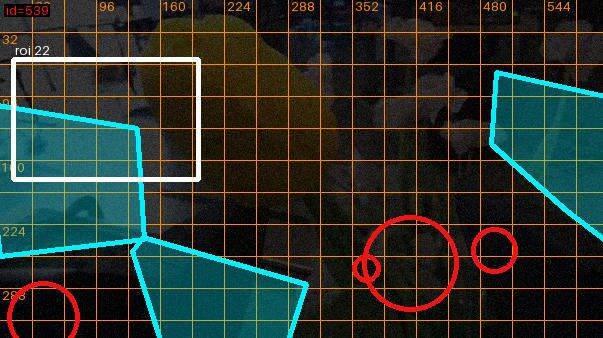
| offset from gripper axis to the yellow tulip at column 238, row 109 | Left: 3 centimeters, up: 3 centimeters |
